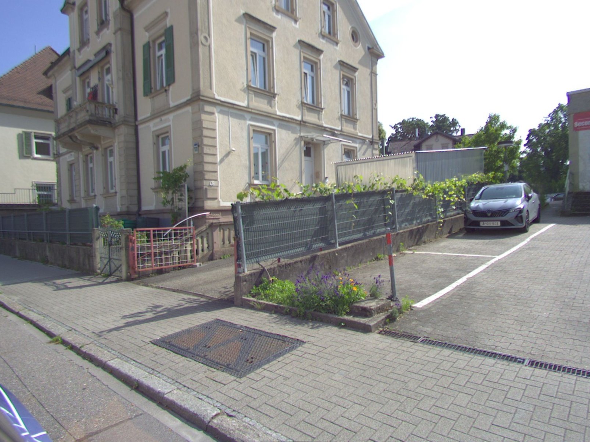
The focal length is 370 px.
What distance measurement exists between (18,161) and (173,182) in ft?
66.2

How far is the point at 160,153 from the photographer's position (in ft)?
48.1

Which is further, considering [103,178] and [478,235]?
[103,178]

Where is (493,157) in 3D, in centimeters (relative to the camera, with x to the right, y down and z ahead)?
(831, -261, 1529)

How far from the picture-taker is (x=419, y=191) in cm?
977

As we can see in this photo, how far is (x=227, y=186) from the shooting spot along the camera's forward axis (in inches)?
517

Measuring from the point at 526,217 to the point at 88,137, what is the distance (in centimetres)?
1734

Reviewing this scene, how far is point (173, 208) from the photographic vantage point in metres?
13.7

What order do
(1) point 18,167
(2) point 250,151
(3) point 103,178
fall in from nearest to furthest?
(2) point 250,151 → (3) point 103,178 → (1) point 18,167

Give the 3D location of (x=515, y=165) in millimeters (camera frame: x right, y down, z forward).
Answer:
(9383, -2276, 15502)

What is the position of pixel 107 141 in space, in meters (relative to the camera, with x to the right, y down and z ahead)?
(-8.29, -3.43, 16.42)

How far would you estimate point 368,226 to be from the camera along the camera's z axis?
8622 mm

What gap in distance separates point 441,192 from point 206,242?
6.81m

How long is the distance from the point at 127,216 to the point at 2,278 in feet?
18.0

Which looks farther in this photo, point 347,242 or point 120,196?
point 120,196

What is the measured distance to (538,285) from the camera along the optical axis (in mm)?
5260

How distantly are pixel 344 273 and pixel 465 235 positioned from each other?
5.20 metres

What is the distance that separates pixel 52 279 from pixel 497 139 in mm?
17194

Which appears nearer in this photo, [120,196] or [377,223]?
[377,223]

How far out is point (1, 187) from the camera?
24.8 meters

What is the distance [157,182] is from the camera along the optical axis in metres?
14.7

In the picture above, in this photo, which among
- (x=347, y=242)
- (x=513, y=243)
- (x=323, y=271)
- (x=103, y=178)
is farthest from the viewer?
(x=103, y=178)

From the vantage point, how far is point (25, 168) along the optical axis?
25.8m
